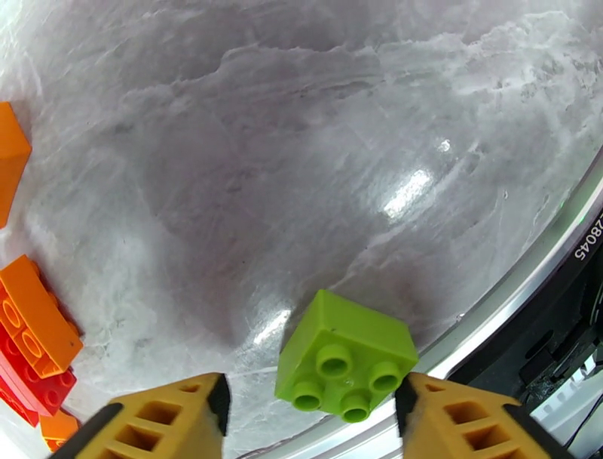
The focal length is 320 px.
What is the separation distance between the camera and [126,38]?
6.6 centimetres

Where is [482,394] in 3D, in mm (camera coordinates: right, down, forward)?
(46, 44, 66)

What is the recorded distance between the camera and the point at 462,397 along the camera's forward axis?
6.7 centimetres

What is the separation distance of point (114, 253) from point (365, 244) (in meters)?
0.080

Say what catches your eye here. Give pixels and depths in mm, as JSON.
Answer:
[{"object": "lime green brick", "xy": [346, 350], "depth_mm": 76}]

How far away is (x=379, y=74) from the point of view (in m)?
0.071

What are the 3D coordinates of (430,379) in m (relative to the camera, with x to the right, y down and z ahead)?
(0.035, 0.043, 0.079)

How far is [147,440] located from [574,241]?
15.2cm

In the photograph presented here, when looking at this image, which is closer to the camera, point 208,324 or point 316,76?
point 316,76

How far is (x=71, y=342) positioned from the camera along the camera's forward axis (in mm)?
94

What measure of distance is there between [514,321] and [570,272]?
0.032 metres

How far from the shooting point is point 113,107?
0.073 metres

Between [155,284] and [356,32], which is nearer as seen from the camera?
[356,32]

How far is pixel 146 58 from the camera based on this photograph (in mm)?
69

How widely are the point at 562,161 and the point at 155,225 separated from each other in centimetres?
13.1

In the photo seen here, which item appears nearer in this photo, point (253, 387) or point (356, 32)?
point (356, 32)

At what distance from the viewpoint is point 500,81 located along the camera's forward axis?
0.225 feet

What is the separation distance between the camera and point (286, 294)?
93 mm
